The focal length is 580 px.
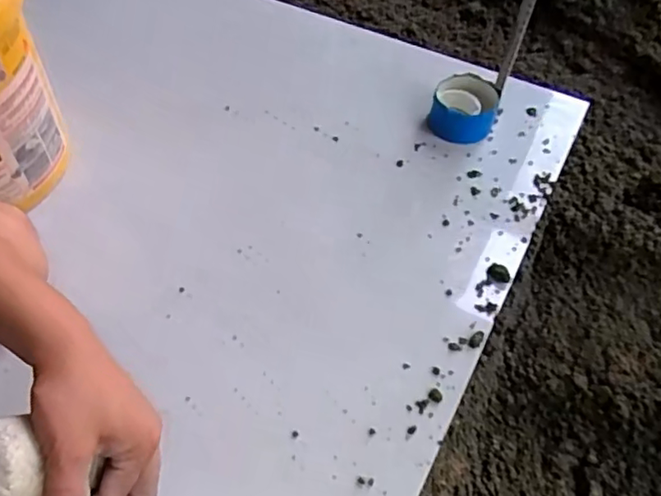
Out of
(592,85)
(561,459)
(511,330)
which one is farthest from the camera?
(592,85)

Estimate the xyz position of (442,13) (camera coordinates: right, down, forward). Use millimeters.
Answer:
(164, -345, 875)

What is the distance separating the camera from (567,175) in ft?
2.28

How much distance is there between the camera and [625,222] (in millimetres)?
657

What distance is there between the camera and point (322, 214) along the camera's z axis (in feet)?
2.15

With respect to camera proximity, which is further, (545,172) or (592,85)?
(592,85)

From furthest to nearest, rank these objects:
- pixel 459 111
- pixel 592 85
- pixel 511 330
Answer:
pixel 592 85
pixel 459 111
pixel 511 330

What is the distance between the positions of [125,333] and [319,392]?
7.52 inches

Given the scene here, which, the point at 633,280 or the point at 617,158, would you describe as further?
the point at 617,158

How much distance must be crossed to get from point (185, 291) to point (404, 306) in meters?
0.22

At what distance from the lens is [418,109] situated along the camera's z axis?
71.8 cm

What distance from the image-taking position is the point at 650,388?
57.2 cm

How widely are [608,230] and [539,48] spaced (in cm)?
31.0

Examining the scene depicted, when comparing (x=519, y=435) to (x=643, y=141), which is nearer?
(x=519, y=435)

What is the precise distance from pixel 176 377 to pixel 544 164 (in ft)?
1.56

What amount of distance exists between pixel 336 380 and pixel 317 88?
0.39 metres

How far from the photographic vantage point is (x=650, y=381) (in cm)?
57.9

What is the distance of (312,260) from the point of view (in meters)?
0.62

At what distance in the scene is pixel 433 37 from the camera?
835 mm

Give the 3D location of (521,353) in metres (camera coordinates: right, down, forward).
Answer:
(0.197, 0.109, 0.622)

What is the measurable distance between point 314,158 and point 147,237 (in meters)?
0.22

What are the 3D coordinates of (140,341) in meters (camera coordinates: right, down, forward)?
(-0.180, 0.088, 0.539)

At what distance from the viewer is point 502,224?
648mm
